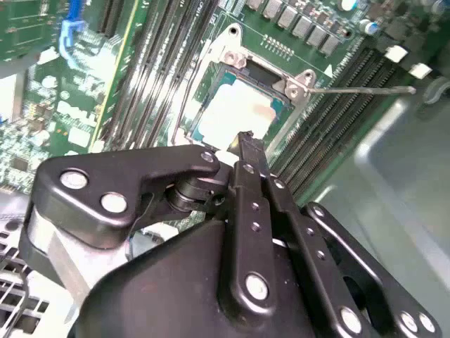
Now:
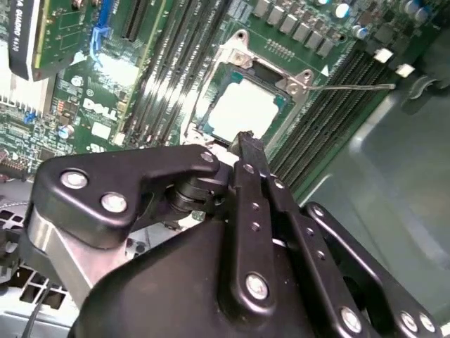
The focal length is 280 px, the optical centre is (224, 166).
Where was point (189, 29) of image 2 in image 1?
[174, 23]
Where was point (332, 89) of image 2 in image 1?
[336, 92]
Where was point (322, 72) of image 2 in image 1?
[325, 72]
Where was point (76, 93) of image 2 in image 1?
[49, 95]
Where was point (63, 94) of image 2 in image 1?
[35, 96]
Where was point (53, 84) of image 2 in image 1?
[22, 85]
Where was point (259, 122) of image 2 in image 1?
[256, 128]
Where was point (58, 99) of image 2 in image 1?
[29, 102]
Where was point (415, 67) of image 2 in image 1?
[432, 68]
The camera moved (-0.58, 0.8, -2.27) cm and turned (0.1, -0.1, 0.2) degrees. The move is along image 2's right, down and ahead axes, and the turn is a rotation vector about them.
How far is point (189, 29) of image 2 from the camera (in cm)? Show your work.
Same point in image 1: (174, 23)
Lens distortion: small
Corrected for the turn = (174, 23) rotated by (-0.1, 0.1, -0.2) degrees = (174, 24)
Shift in x = 174 − 189 = -15 px
Pixels from centre = 174 − 224 = -50 px
Depth = (focal length × move right − pixels from centre × move ahead) ÷ shift = (280 × (-0.58) − (-50) × (-2.27)) ÷ (-15) = (-162.4 − 113.5) ÷ (-15) = -275.9 ÷ (-15) = 18.4 cm
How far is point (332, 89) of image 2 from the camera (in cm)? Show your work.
Same point in image 1: (336, 92)
Lens distortion: small
Corrected for the turn = (336, 92) rotated by (-0.1, 0.1, -0.2) degrees = (336, 92)
Shift in x = 336 − 332 = 4 px, too small to triangulate
Depth by eye ≈ 20.8 cm
